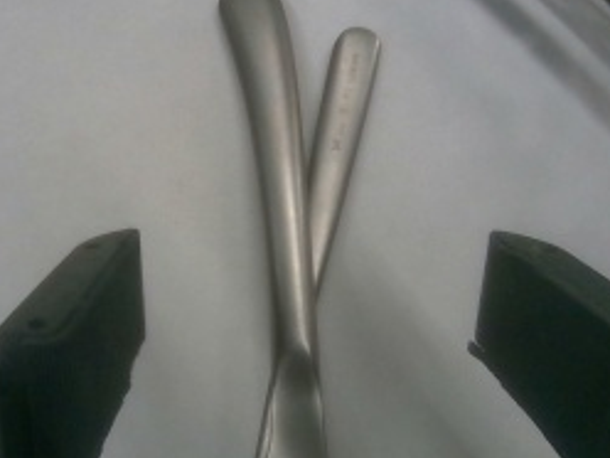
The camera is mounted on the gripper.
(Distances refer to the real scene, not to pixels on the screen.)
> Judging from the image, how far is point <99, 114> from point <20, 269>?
About 5.0 centimeters
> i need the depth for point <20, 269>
About 14.6 centimeters
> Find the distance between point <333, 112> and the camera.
About 15.0 centimeters
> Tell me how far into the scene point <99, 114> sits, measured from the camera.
About 15.4 centimeters
